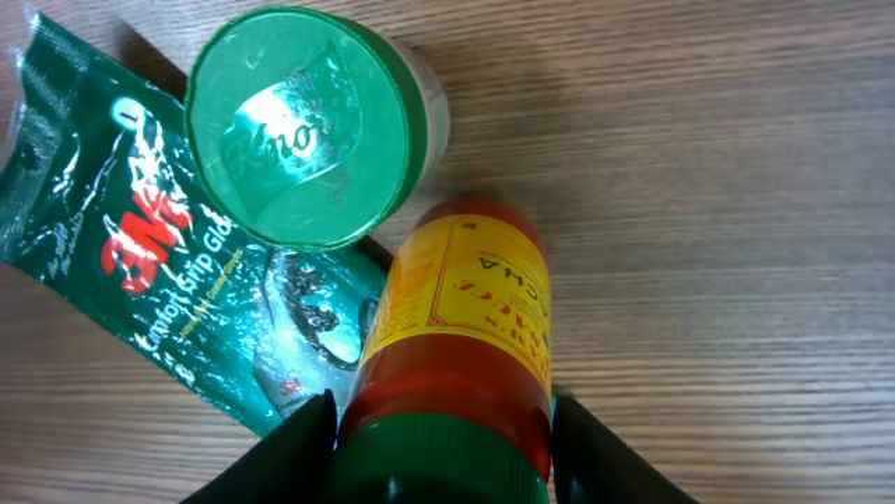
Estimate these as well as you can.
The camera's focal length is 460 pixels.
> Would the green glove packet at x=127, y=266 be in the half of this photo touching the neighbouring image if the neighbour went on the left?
yes
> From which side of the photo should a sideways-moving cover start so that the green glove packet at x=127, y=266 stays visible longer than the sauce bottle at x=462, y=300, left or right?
right
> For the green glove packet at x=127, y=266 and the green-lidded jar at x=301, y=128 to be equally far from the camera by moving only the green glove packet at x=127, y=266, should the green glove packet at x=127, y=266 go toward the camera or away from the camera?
toward the camera
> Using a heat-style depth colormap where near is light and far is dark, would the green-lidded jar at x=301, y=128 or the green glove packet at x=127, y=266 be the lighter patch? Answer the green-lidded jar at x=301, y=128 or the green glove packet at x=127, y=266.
the green-lidded jar
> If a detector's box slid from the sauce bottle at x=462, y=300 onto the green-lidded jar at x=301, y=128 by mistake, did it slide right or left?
left
